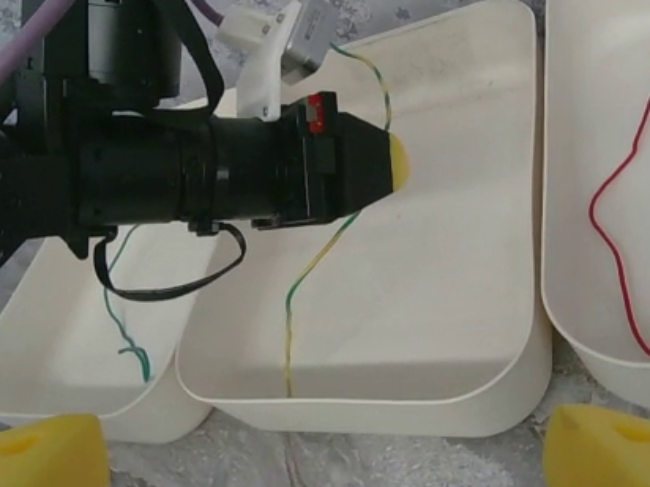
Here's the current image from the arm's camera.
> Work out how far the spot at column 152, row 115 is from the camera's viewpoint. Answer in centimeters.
roughly 29.0 centimeters
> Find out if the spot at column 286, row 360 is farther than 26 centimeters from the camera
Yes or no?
yes
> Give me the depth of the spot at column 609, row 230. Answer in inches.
roughly 16.5 inches
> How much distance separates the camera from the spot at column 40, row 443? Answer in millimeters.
roughly 81 millimeters
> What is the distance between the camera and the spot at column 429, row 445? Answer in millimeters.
roughly 399 millimeters
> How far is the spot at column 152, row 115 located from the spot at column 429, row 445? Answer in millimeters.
roughly 264 millimeters
